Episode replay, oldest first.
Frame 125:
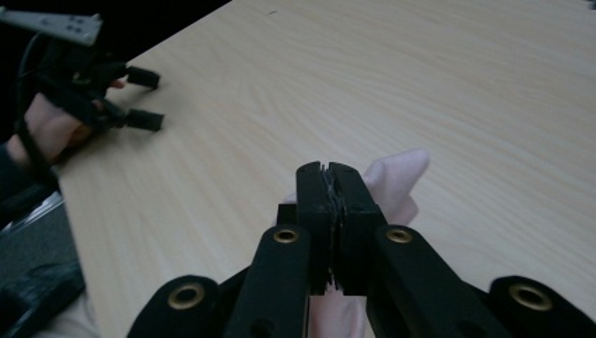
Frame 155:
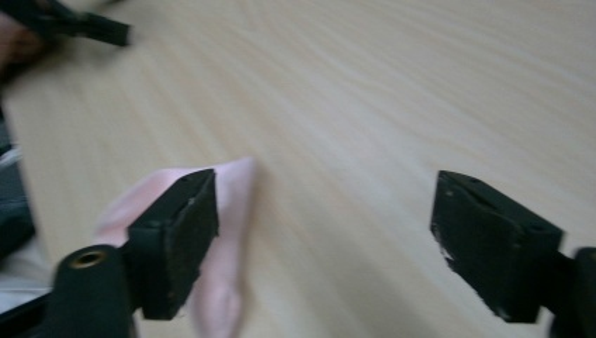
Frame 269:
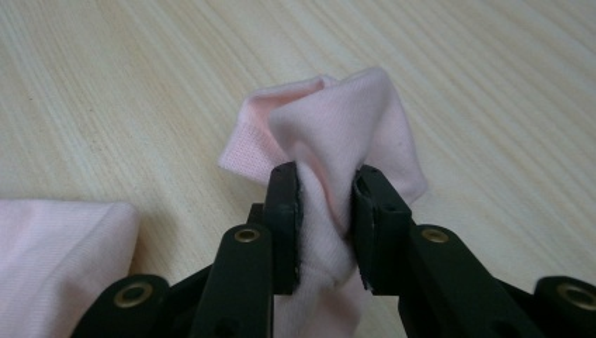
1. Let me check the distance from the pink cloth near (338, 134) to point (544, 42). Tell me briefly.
~142 millimeters
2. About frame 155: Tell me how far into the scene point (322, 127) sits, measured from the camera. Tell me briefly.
Around 228 millimeters.
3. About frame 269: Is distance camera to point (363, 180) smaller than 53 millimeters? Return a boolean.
False
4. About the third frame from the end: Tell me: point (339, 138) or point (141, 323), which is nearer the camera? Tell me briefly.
Point (141, 323) is the nearer one.
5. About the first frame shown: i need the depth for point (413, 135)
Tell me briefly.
The depth is 295 millimeters.
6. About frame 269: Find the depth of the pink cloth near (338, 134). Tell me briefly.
I'd estimate 87 millimeters.
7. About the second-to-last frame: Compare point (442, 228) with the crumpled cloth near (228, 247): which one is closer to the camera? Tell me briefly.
That would be point (442, 228).
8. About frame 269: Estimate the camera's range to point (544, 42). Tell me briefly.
I'd estimate 153 millimeters.
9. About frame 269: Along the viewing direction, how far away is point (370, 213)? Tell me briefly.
Close to 74 millimeters.
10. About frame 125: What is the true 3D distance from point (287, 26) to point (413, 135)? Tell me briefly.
About 278 millimeters apart.
